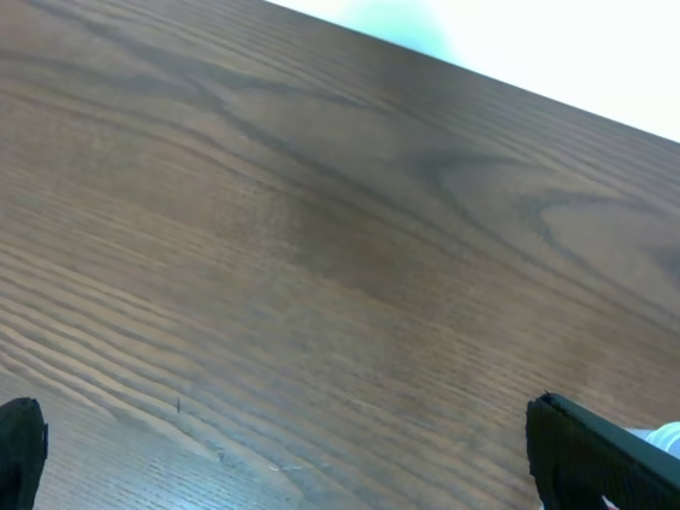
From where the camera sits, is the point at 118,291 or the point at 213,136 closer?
the point at 118,291

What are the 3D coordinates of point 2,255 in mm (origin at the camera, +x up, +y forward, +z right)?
(-1, 317, -248)

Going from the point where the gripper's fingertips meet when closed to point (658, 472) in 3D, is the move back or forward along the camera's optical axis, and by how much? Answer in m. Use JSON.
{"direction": "back", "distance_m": 0.030}

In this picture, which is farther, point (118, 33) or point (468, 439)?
point (118, 33)

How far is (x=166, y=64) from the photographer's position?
14.56 inches

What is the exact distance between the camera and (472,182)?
1.208ft

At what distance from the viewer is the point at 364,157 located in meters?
0.36

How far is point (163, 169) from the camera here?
34.6cm

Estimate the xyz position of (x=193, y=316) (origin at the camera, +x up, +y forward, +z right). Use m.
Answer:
(-0.044, 0.320, -0.104)

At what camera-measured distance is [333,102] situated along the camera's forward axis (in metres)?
0.38

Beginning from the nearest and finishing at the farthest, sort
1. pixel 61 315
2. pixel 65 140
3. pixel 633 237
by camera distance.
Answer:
pixel 61 315 → pixel 65 140 → pixel 633 237

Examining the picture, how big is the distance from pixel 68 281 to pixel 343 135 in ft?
0.77

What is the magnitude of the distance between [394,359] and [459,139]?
182 millimetres

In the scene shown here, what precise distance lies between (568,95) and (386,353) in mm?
265

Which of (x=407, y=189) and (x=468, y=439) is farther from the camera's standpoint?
(x=407, y=189)

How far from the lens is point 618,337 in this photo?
0.35 meters

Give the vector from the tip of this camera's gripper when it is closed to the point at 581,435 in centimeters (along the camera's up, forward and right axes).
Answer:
(0.5, -1.9, 4.7)

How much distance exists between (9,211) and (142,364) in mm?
157

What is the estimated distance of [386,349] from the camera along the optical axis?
32.8cm

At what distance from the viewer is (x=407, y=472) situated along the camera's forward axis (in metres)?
0.31

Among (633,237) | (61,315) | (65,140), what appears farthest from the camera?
(633,237)

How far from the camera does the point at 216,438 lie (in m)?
0.30

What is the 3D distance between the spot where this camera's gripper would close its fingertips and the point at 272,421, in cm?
23.0

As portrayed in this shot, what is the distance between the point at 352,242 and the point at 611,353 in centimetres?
20.2

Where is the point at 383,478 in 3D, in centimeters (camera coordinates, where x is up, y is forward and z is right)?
(-14.8, 30.6, 2.8)

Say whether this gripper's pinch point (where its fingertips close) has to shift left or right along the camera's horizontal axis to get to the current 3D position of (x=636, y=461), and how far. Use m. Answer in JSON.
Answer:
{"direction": "right", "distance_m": 0.049}

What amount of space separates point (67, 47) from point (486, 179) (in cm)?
36.1
